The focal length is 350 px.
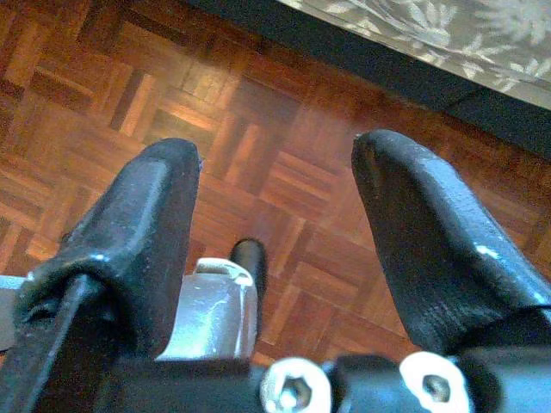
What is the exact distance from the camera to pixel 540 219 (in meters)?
0.659

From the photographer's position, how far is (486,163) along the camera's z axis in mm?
657

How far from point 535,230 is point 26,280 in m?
0.814

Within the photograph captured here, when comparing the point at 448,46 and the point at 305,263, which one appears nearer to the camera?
the point at 448,46

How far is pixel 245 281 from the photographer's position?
11.55 inches

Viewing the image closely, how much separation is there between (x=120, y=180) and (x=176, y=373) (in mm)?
37

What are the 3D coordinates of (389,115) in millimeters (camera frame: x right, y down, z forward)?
(218, -161, 651)

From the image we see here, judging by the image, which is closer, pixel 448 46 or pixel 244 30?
pixel 448 46

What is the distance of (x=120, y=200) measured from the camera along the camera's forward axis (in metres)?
0.062

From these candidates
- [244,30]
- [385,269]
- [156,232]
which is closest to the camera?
[156,232]

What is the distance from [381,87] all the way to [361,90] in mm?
39

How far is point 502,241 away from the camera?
2.27 inches

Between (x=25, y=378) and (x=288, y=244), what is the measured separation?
62.7 centimetres

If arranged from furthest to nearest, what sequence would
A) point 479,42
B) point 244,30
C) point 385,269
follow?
point 244,30, point 479,42, point 385,269

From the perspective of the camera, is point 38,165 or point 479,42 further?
point 38,165

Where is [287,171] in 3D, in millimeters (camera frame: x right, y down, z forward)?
(28, -57, 666)

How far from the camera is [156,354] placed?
67 millimetres

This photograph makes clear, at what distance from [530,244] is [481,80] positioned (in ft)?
1.239

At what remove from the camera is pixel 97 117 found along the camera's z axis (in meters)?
0.675

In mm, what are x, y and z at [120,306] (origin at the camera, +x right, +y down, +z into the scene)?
(-26, 18, 60)

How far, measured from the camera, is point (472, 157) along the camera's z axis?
0.658m

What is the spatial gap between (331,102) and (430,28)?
0.816ft

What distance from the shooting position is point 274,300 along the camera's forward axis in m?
0.676
